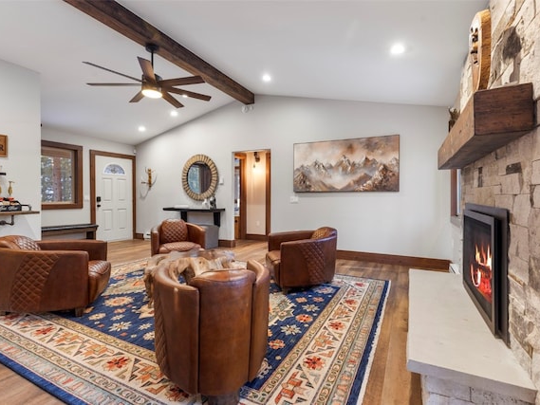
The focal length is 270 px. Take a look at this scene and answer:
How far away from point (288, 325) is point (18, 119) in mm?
4430

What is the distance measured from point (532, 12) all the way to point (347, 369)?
2.13m

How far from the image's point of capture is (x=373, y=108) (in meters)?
4.58

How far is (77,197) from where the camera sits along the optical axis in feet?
20.4

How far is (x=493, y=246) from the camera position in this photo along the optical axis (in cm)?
152

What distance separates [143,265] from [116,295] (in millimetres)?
1374

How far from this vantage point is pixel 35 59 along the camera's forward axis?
3645 millimetres

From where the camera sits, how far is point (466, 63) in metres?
2.57

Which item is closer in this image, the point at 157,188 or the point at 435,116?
the point at 435,116

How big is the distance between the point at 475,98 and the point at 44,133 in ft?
23.4

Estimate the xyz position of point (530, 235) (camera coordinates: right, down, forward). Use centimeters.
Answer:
(114, 15, 116)

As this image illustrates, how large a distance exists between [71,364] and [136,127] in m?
5.49

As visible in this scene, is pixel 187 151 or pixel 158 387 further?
pixel 187 151

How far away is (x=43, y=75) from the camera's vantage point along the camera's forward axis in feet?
13.2

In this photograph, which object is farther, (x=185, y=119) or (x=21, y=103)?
(x=185, y=119)

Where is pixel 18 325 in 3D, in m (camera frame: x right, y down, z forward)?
(-2.17, 1.06, 2.42)

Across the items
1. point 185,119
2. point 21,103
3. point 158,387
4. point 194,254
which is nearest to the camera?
point 158,387

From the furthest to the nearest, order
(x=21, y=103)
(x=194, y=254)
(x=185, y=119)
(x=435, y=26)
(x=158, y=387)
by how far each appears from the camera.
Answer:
1. (x=185, y=119)
2. (x=21, y=103)
3. (x=194, y=254)
4. (x=435, y=26)
5. (x=158, y=387)

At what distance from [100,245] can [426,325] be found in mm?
3383

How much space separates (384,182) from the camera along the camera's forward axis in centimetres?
450

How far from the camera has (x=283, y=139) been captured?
5.40 m

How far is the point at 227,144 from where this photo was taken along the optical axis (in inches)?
238

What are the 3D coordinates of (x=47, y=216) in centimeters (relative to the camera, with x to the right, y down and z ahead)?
(-452, 29, 571)
